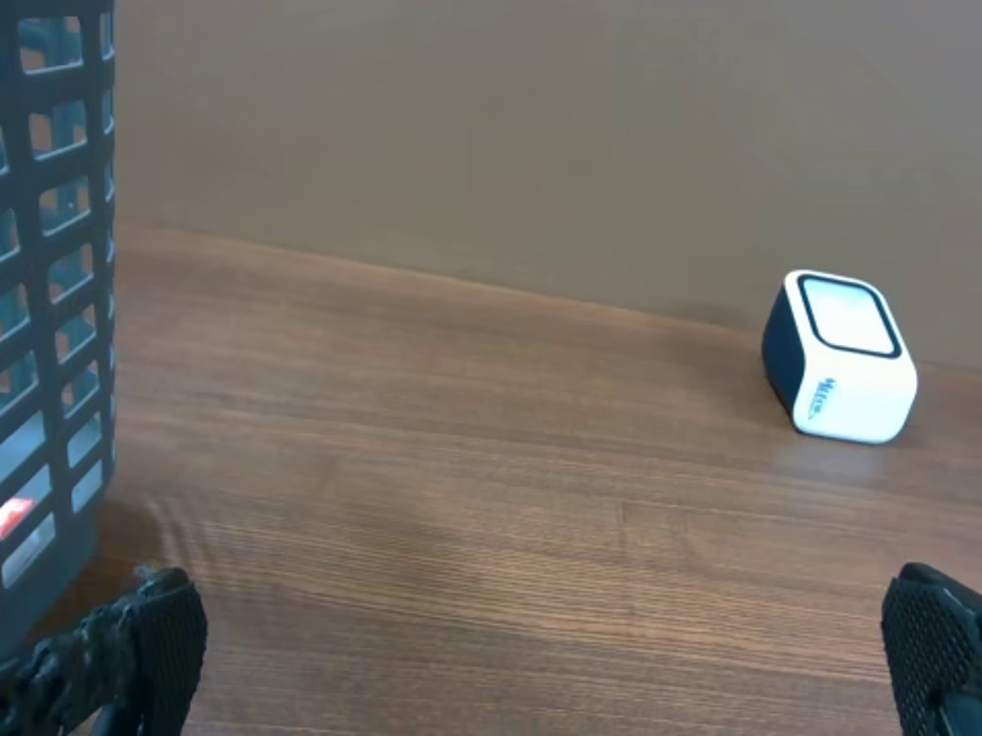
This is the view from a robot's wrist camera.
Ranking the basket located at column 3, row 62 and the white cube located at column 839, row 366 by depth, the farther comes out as the white cube.
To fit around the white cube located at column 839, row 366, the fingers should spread 0.11 m.
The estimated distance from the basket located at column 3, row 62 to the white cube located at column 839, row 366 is 0.47 m.
